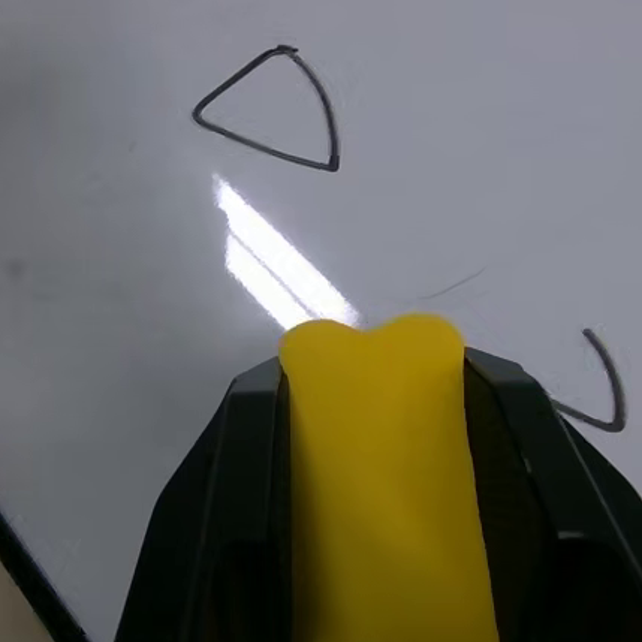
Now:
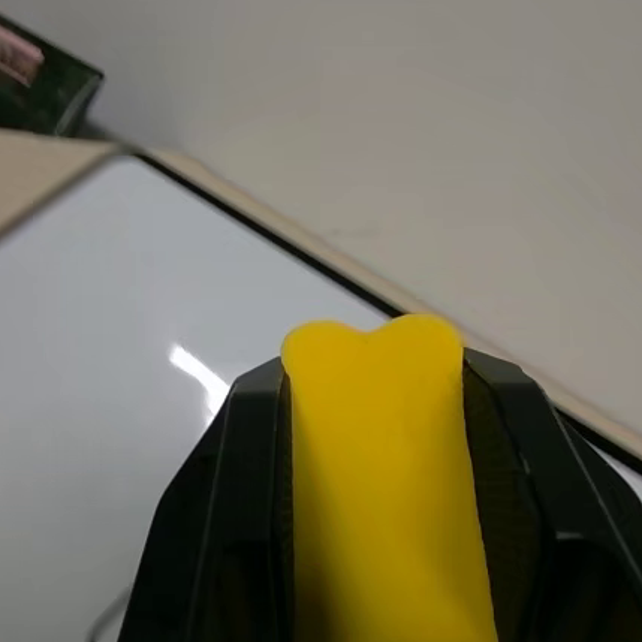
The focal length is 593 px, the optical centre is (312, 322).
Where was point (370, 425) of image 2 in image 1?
moved
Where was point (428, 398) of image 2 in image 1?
moved
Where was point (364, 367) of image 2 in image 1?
moved
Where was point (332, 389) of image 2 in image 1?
moved
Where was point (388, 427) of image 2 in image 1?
moved
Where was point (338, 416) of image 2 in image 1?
moved
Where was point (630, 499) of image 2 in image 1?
on the gripper
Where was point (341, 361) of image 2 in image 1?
moved
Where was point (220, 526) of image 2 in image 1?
on the gripper
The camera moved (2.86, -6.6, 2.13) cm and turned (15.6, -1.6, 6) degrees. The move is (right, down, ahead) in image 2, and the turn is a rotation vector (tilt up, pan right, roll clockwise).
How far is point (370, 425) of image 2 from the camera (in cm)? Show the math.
Same point in image 1: it moved, so can't triangulate
Depth ≈ 9.0 cm
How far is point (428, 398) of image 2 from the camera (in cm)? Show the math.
Same point in image 1: it moved, so can't triangulate
Depth ≈ 9.2 cm
